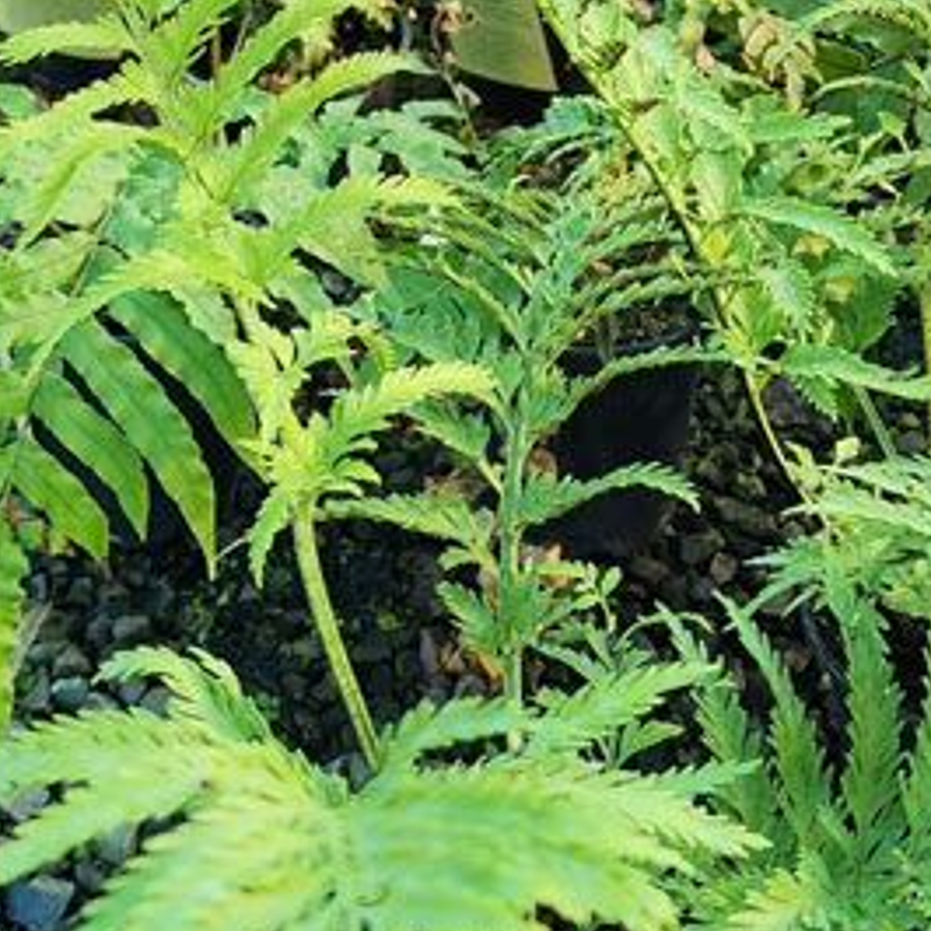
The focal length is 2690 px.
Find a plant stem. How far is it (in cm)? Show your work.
Pixel: (334, 638)
Edges: (295, 516), (372, 764)
Size in pixels = sqrt((372 - 295)^2 + (764 - 516)^2) = 260 px
Actual size ≈ 8.7 cm
Distance from the camera = focal length * actual size / size in pixels = 2690 * 8.7 / 260 = 90.0 cm
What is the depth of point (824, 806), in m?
0.890
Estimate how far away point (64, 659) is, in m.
1.270
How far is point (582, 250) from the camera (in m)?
1.024
